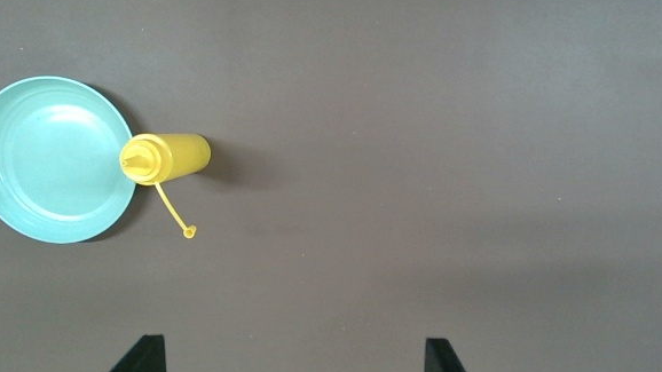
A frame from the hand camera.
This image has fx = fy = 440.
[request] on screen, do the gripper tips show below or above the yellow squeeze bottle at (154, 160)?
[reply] below
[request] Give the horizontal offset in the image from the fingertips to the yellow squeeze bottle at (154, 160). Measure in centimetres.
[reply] left by 14 centimetres
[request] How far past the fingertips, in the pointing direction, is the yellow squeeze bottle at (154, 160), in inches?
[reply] 9 inches
